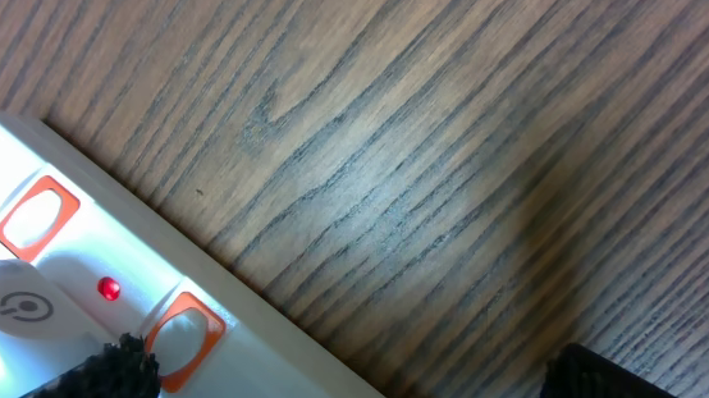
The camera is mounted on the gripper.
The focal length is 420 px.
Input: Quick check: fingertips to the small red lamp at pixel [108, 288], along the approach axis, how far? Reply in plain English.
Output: In the gripper's forward direction, the gap from the tips to the small red lamp at pixel [108, 288] measures 1.7 cm.
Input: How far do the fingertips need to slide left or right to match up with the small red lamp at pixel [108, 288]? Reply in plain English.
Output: Taken left-right from the claw, the small red lamp at pixel [108, 288] is located 6.6 cm left.
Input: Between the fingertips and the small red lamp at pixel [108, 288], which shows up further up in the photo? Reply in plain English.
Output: The small red lamp at pixel [108, 288] is further up in the photo.
